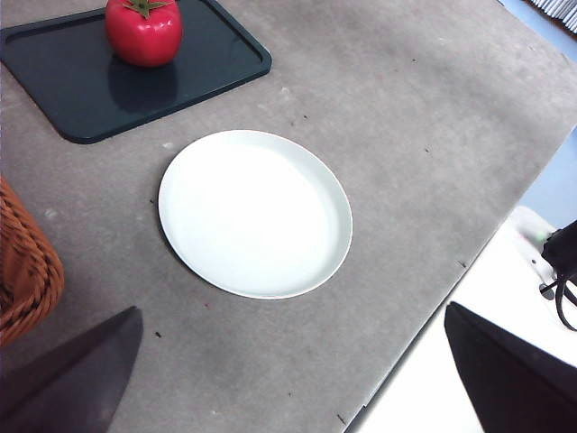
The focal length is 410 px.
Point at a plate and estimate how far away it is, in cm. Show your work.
Position in the image: (255, 212)
Opposite edges: (162, 183), (349, 246)
Size in pixels = √((349 − 162)² + (246 − 183)²) = 197 px
True size ≈ 18.7 cm
Depth = focal length × true size ÷ size in pixels = 410 × 18.7 ÷ 197 = 38.9 cm
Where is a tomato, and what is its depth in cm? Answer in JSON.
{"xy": [142, 29], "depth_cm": 41.4}
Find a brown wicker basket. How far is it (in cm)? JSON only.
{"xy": [31, 265], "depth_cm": 26.3}
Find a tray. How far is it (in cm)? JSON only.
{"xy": [95, 96], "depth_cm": 41.3}
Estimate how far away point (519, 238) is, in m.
0.506
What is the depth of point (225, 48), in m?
0.517
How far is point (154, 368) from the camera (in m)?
0.308
